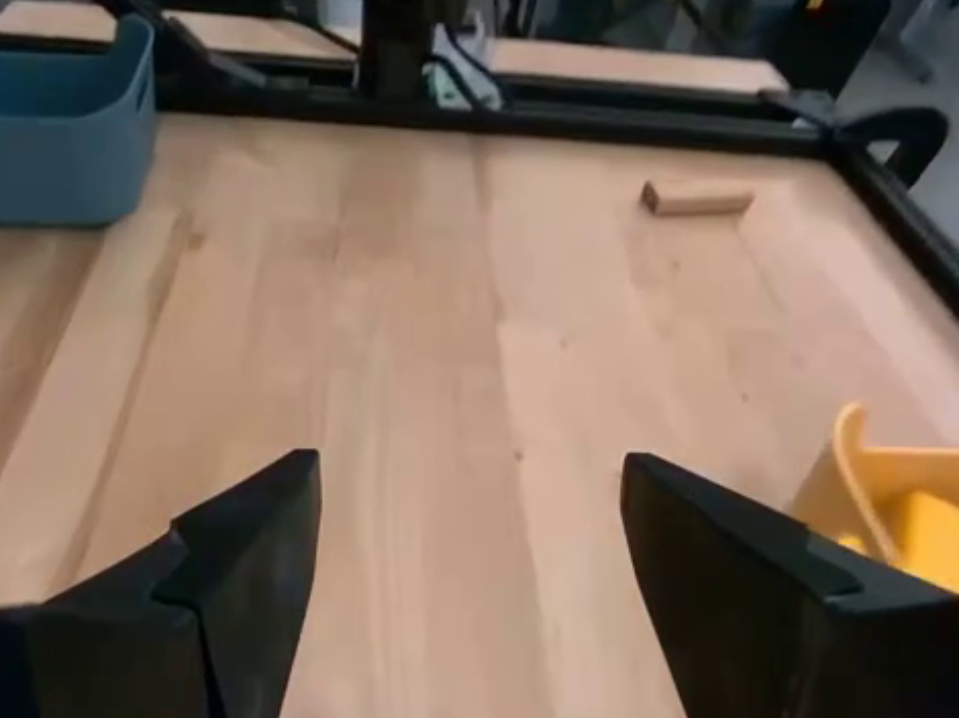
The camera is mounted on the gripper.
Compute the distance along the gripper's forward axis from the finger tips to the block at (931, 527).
About 13.6cm, forward only.

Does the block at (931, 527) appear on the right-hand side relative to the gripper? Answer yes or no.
Yes.

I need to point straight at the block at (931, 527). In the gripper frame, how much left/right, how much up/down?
You'd move 21.2cm to the right and 10.6cm down.

